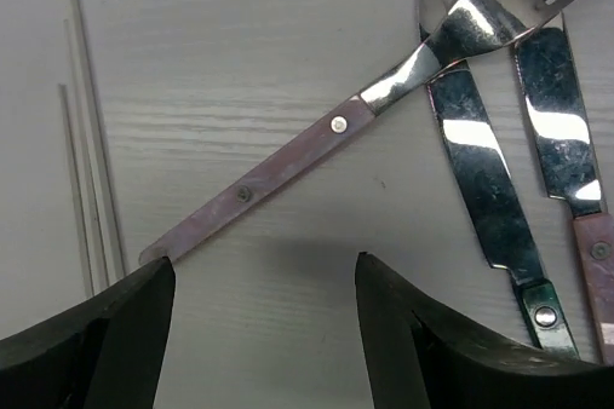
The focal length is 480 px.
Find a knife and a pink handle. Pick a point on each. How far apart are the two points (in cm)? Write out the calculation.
Knife: pixel (543, 56), depth ≈ 16.3 cm
Pink handle: pixel (349, 117), depth ≈ 18.2 cm
Gap across the image ≈ 6.6 cm
Depth gap = 18.2 - 16.3 = 1.9 cm
Straight-line distance = √(gap across the image² + depth gap²) = √(6.6² + 1.9²) = 6.9 cm
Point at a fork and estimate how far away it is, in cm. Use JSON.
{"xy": [498, 9], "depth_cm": 16.4}
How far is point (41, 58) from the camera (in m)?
0.213
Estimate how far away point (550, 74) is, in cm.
16.3
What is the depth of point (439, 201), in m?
0.180
